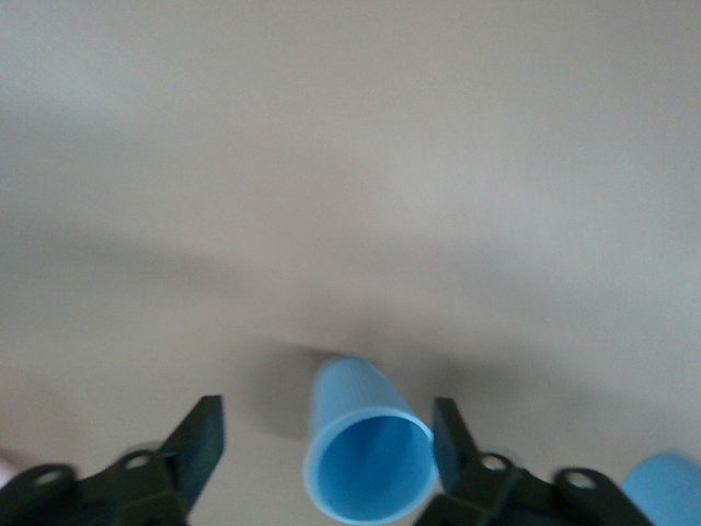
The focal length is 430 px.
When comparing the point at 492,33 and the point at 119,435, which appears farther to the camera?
the point at 119,435

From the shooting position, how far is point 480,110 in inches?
12.53

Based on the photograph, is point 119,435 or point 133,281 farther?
point 119,435

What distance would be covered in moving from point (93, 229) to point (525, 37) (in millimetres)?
341

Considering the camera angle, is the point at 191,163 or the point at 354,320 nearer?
the point at 191,163

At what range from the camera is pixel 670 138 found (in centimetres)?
34.8

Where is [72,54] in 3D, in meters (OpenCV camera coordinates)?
(-0.180, -0.136, 0.269)

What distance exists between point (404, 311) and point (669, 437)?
31.2 cm

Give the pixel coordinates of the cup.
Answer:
[366,456]

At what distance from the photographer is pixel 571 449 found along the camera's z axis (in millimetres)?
402

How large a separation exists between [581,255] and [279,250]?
25.2cm

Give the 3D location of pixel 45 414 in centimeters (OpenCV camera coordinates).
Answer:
(-23.3, 11.1, 31.8)

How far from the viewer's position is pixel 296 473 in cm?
36.3

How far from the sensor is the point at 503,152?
328 millimetres

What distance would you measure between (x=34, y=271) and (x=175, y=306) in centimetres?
9.7

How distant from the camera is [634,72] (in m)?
0.330

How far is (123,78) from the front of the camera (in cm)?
27.7

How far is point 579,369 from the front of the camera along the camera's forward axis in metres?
0.384
